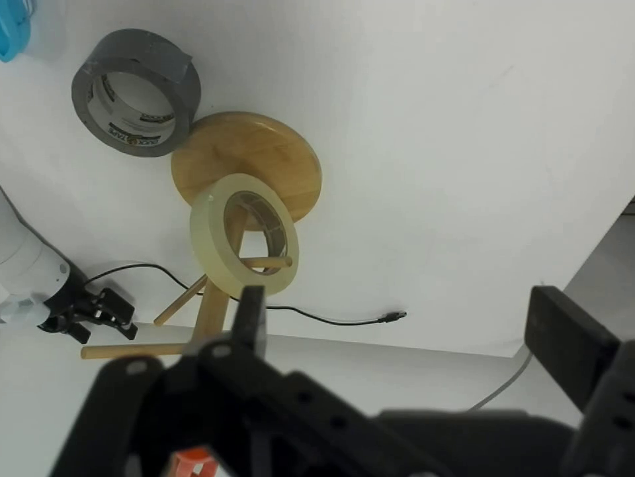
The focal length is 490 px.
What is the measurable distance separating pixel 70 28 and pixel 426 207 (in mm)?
381

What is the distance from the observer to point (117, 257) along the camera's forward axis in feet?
2.187

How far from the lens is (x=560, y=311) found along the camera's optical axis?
0.140m

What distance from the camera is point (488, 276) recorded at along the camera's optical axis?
0.613 metres

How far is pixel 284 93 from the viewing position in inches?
17.34

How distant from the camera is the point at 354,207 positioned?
0.544 metres

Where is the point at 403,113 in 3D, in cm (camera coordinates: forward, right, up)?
(44.6, 7.8, 11.4)

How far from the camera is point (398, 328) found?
730 mm

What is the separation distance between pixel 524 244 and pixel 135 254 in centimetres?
49.5

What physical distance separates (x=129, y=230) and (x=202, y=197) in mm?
248

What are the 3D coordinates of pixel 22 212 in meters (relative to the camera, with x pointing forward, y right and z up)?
(0.611, -0.379, 0.033)

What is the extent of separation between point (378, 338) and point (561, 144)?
1.340 feet

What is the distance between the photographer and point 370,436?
0.081 m

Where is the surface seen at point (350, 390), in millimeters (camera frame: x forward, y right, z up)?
(734, 49, -229)

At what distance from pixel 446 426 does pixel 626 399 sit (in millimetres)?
33

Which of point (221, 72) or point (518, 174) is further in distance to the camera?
point (518, 174)

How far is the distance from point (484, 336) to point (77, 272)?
0.606 metres

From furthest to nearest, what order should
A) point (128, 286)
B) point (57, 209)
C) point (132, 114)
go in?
point (128, 286)
point (57, 209)
point (132, 114)

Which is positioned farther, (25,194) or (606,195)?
(25,194)

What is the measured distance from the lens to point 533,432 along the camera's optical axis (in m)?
0.093

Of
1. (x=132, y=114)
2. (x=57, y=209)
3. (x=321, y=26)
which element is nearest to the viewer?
(x=321, y=26)

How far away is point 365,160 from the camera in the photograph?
1.612 ft

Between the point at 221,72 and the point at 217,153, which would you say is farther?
the point at 217,153
